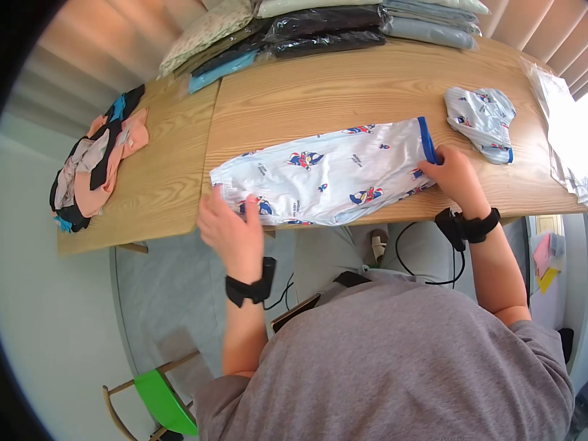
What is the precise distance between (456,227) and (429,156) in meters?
0.12

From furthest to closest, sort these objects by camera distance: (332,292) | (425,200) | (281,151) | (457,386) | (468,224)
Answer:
(332,292) → (281,151) → (425,200) → (468,224) → (457,386)

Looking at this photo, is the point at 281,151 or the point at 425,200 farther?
the point at 281,151

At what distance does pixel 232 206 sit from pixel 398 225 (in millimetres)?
445

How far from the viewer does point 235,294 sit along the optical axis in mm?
306

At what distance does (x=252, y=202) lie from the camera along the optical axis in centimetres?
34.5

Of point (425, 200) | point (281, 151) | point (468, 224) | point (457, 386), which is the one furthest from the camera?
point (281, 151)

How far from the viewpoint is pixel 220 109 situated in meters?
0.45

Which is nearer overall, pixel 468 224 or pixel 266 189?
pixel 468 224

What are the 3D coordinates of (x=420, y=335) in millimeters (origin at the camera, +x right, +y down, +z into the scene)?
(114, 108, 166)

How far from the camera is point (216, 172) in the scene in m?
0.38

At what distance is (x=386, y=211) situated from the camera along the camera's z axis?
336mm

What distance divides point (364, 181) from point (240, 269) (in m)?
0.23

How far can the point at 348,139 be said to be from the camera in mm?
362

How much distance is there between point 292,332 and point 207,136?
42.8cm

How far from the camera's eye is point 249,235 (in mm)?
318

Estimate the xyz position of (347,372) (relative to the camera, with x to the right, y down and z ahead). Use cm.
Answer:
(4.2, 13.2, 15.9)

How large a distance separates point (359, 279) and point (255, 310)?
21.6 centimetres

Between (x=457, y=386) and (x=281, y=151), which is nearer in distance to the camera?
(x=457, y=386)

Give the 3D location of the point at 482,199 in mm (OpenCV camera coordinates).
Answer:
(248, -32, 224)

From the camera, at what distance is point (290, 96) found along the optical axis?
410 mm

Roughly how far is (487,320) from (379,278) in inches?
10.18

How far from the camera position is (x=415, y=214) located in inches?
13.05
